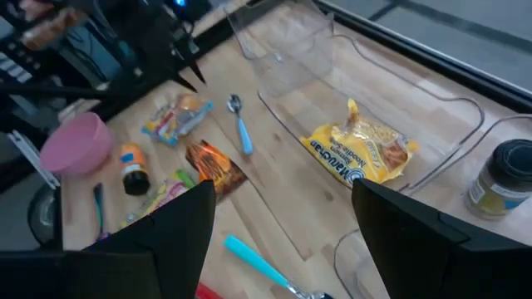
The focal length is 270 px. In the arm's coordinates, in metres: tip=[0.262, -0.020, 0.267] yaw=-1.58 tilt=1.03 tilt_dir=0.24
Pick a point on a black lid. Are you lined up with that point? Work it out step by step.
Black lid: pixel (510, 160)
Going straight down, the gripper lands at: (363, 291)
Gap right in the image ≈ 0.157 m
Gap up in the image ≈ 0.085 m
Image right, in the arm's axes = (cos(yaw), sin(yaw)) = (cos(-1.58), sin(-1.58)) = (-0.009, -1.000)
Image up, in the arm's axes = (-sin(yaw), cos(yaw)) = (1.000, -0.009)
Move = gap right × image right + gap up × image up = 0.157 × (-0.009, -1.000) + 0.085 × (1.000, -0.009) = (0.084, -0.158) m
Target = tip + move = (0.262, -0.020) + (0.084, -0.158) = (0.346, -0.178) m
Distance to move = √(0.084² + (-0.158)²) = 0.179 m
Lined up (within 0.02 m)? 0.179 ≥ 0.02, so no
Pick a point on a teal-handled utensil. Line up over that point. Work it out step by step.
Teal-handled utensil: pixel (235, 245)
Going straight down, the gripper lands at: (363, 291)
Gap right in the image ≈ -0.162 m
Gap up in the image ≈ 0.065 m
Image right, in the arm's axes = (cos(yaw), sin(yaw)) = (cos(-1.58), sin(-1.58)) = (-0.009, -1.000)
Image up, in the arm's axes = (-sin(yaw), cos(yaw)) = (1.000, -0.009)
Move = gap right × image right + gap up × image up = -0.162 × (-0.009, -1.000) + 0.065 × (1.000, -0.009) = (0.066, 0.161) m
Target = tip + move = (0.262, -0.020) + (0.066, 0.161) = (0.328, 0.141) m
Distance to move = √(0.066² + 0.161²) = 0.174 m
Lined up already (within 0.02 m)? 0.174 ≥ 0.02, so no
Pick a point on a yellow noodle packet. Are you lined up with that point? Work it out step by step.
Yellow noodle packet: pixel (361, 149)
Going straight down, the gripper lands at: (363, 291)
Gap right in the image ≈ 0.035 m
Gap up in the image ≈ 0.162 m
Image right, in the arm's axes = (cos(yaw), sin(yaw)) = (cos(-1.58), sin(-1.58)) = (-0.009, -1.000)
Image up, in the arm's axes = (-sin(yaw), cos(yaw)) = (1.000, -0.009)
Move = gap right × image right + gap up × image up = 0.035 × (-0.009, -1.000) + 0.162 × (1.000, -0.009) = (0.162, -0.036) m
Target = tip + move = (0.262, -0.020) + (0.162, -0.036) = (0.424, -0.056) m
Distance to move = √(0.162² + (-0.036)²) = 0.166 m
Lined up (within 0.02 m)? 0.166 ≥ 0.02, so no
